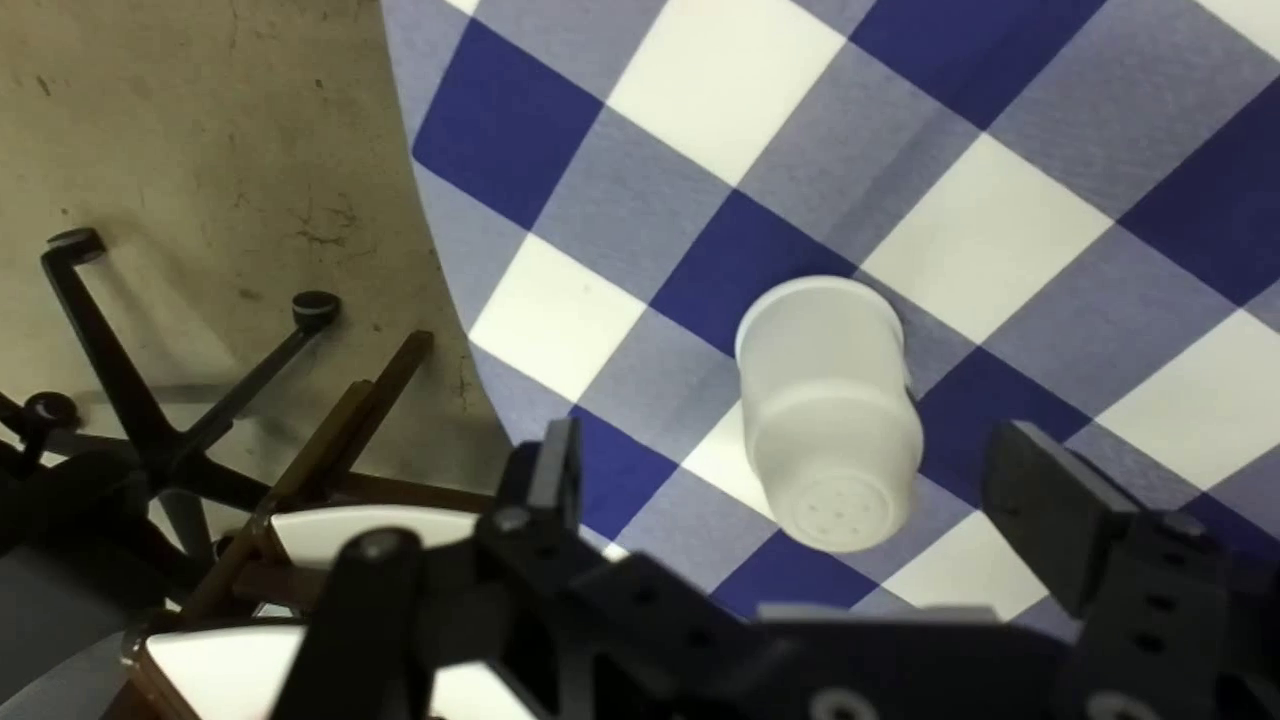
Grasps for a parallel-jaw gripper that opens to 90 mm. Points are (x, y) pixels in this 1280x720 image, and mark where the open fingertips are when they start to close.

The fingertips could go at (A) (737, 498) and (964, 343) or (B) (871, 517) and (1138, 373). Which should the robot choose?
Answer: A

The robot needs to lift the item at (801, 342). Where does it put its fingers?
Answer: [[700, 422], [961, 395]]

